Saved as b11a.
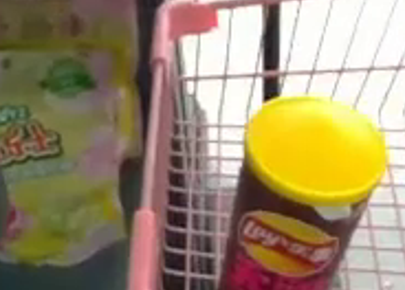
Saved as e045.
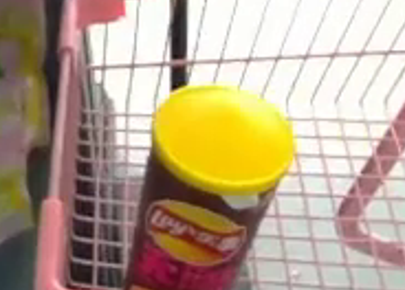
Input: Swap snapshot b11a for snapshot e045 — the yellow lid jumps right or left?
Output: left
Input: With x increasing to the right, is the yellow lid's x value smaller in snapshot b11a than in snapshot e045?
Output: no
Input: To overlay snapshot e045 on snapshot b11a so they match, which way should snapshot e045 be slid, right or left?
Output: right
